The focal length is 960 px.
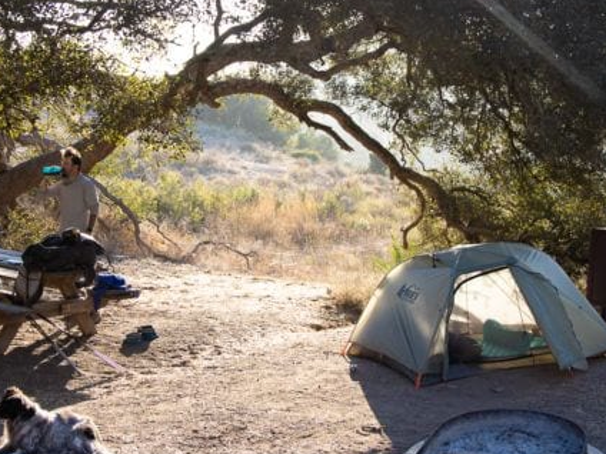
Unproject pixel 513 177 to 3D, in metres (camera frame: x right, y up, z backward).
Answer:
(2.94, 0.70, -13.37)

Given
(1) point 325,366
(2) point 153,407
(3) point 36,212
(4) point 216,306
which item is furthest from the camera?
(3) point 36,212

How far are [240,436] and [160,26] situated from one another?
4499 mm

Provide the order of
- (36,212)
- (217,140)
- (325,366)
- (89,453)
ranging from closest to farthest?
(89,453) < (325,366) < (36,212) < (217,140)

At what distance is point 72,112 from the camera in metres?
10.8

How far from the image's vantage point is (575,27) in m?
10.4

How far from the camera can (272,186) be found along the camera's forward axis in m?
38.6

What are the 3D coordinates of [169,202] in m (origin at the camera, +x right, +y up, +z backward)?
(-3.52, 0.67, -25.21)

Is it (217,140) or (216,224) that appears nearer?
(216,224)

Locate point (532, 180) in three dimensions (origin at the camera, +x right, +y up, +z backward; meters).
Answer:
(3.15, 0.65, -13.17)

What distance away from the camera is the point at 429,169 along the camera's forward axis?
49.1 ft

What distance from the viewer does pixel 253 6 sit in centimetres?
1049

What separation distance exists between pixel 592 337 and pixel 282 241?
13.6m

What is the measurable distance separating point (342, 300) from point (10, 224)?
5.34 m

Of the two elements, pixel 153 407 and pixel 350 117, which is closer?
pixel 153 407

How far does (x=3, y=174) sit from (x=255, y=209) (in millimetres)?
13453

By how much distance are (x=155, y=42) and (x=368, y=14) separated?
2.37 metres

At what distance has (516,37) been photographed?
33.6ft

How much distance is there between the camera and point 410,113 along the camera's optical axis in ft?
46.1

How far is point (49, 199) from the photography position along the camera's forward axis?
19.6m

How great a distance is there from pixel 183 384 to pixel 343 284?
5537 millimetres

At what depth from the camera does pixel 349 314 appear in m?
12.6

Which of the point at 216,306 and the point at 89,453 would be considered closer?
the point at 89,453
